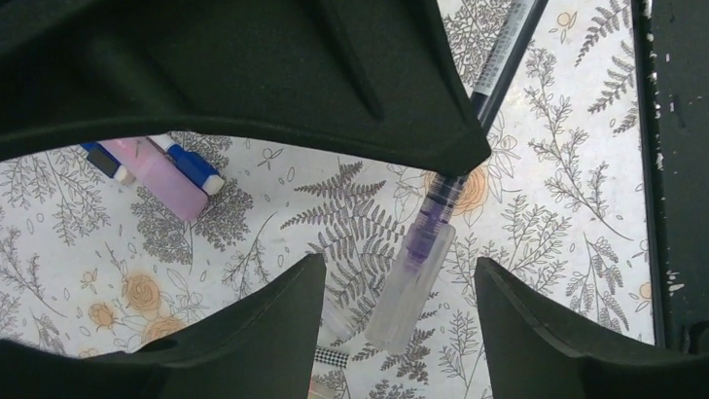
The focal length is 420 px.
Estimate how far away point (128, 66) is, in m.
0.070
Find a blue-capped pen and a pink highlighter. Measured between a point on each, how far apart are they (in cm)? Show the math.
Blue-capped pen: pixel (194, 167), depth ≈ 27.2 cm
Pink highlighter: pixel (134, 152), depth ≈ 27.0 cm
Difference in the image plane ≈ 4.0 cm
Depth difference = 27.2 − 27.0 = 0.2 cm
Total distance = √(difference in the image plane² + depth difference²) = √(4.0² + 0.2²) = 4.0 cm
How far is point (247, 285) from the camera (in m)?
0.291
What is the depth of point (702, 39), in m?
0.239
